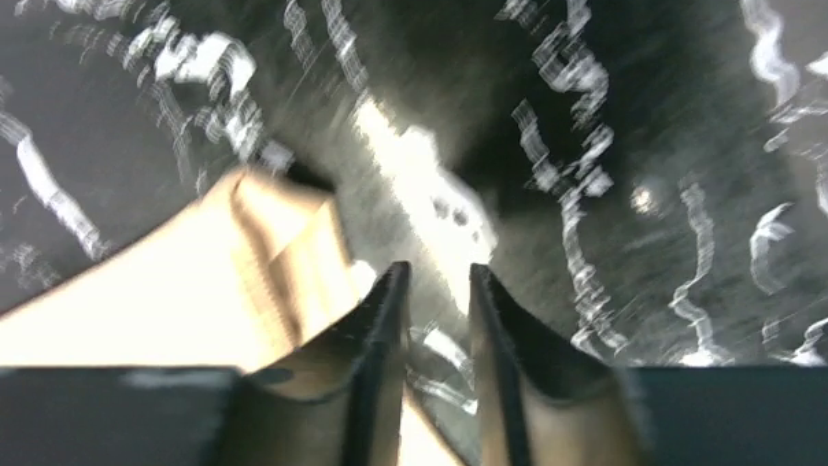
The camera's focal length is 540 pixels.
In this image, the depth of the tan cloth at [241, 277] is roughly 18.1cm.
